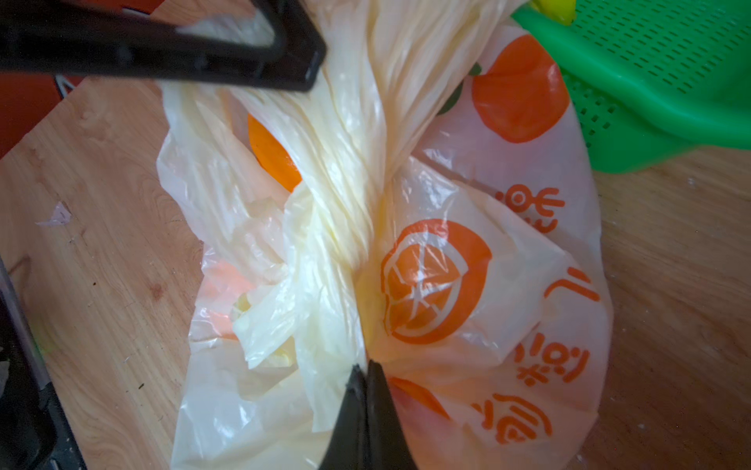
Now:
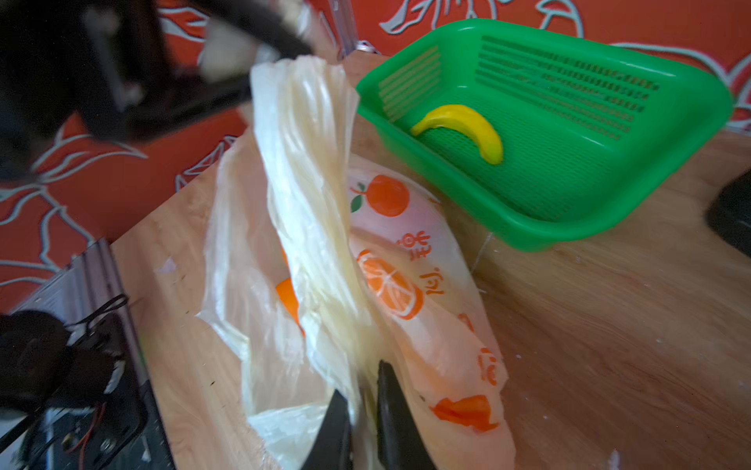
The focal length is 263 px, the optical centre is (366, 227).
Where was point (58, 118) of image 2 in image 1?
moved
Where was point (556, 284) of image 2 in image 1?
[655, 223]
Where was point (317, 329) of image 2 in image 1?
moved
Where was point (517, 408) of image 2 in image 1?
[598, 413]
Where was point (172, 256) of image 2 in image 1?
[63, 201]
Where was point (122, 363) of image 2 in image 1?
[6, 364]
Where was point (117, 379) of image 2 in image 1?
[2, 388]
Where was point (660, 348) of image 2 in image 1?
out of view
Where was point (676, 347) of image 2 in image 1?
out of view
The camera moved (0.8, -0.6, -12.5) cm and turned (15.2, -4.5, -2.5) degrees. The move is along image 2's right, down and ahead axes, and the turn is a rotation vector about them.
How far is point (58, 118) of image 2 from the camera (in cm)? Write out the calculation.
Match in image 1: it moved, so can't triangulate
Estimated depth ≈ 9.1 cm
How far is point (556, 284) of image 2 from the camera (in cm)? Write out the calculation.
Match in image 1: (655, 223)
Lens distortion: small
Without the rotation = (655, 223) rotated by (-15.2, 4.5, 2.5) degrees = (717, 313)
Disparity in x = 717 - 556 = 161 px
Pixels from centre = 717 - 366 = 351 px
Depth = (focal length · move right - pixels from centre · move ahead) / disparity = (263 · 0.8 - 351 · (-12.5)) / 161 = (210.4 - (-4387.5)) / 161 = 4597.9 / 161 = 28.6 cm
